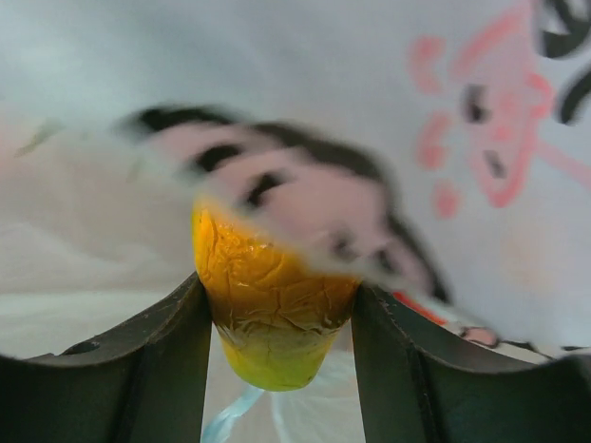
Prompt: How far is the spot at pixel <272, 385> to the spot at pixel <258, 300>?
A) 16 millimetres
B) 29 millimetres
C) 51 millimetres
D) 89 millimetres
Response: C)

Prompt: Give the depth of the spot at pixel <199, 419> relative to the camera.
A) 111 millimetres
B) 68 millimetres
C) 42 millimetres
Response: A)

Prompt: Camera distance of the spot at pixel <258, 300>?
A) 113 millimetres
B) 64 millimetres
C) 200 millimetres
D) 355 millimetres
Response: A)

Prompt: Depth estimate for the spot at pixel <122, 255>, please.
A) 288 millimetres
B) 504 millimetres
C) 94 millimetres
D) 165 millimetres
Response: A)

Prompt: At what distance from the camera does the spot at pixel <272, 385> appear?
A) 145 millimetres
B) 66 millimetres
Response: A)

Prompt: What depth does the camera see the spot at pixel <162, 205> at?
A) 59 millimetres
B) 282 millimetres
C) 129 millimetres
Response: B)

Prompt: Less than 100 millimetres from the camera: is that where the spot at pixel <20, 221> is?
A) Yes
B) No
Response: B)

